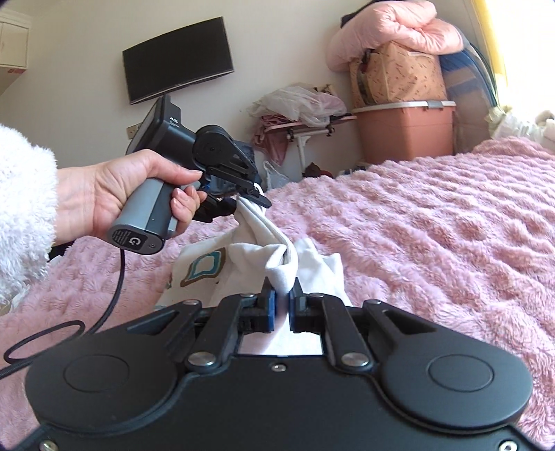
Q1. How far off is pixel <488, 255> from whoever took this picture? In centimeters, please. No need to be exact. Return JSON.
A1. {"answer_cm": 28}

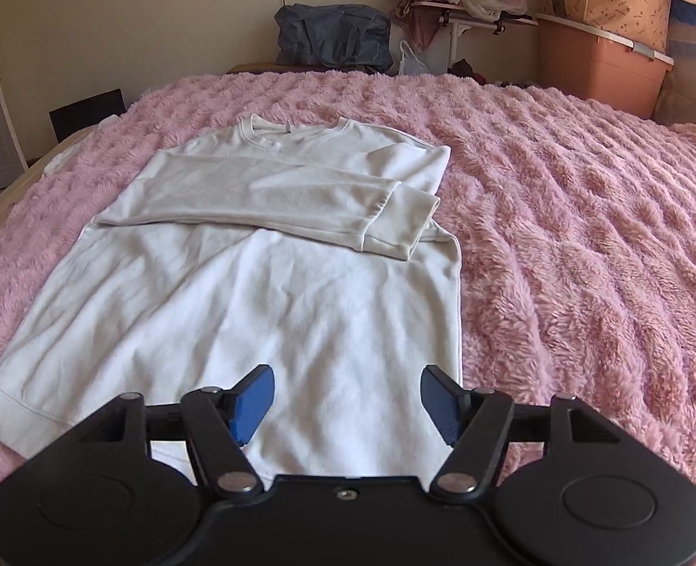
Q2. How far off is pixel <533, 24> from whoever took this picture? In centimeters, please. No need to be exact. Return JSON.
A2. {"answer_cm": 111}

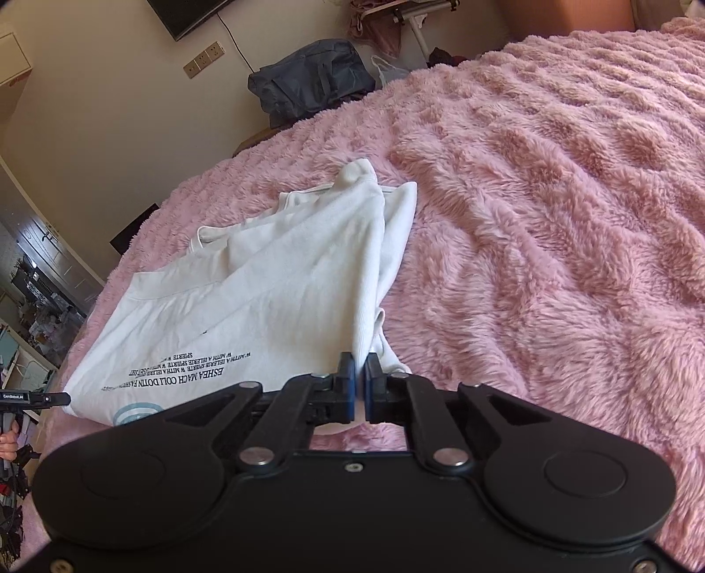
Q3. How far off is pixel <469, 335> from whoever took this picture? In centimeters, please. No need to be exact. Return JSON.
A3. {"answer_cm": 19}

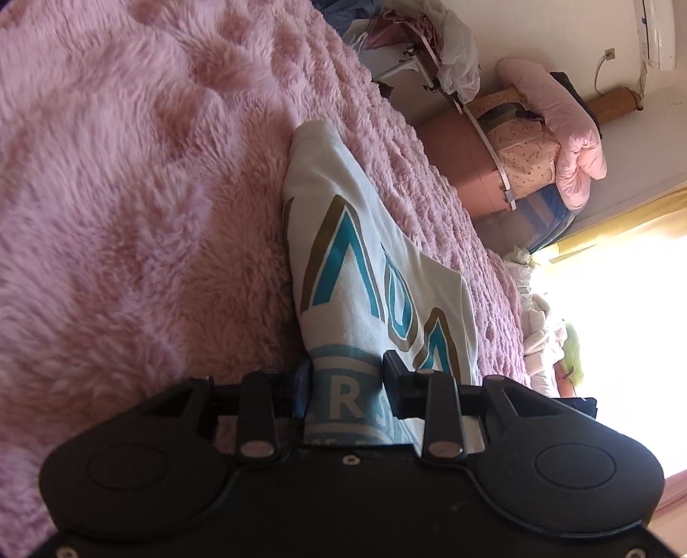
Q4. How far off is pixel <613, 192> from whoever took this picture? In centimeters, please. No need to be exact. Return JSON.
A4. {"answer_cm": 137}

